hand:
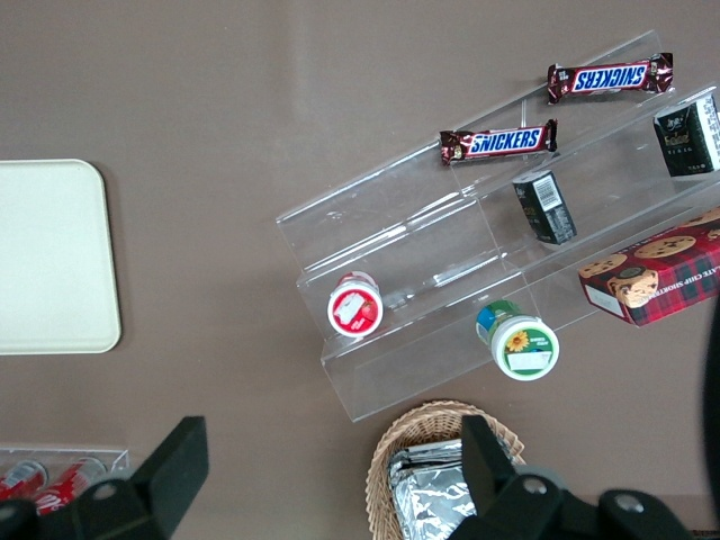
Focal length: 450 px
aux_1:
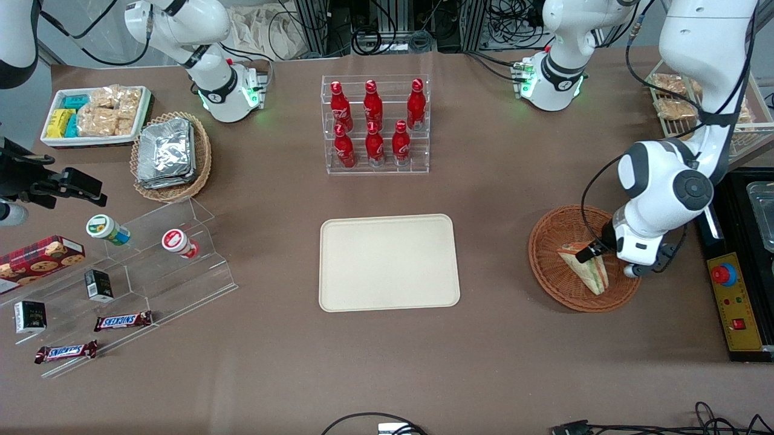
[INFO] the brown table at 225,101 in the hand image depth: 0.55 meters
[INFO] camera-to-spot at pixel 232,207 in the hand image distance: 0.57 meters
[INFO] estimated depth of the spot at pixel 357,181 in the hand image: 0.56 meters
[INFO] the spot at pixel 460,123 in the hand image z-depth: 0.55 meters
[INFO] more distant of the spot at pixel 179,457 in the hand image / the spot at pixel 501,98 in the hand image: The spot at pixel 501,98 in the hand image
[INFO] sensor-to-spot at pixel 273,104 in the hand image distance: 0.55 meters
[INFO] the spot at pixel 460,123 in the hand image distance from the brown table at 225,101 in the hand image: 0.29 meters
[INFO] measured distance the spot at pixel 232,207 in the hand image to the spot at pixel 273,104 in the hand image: 0.14 meters
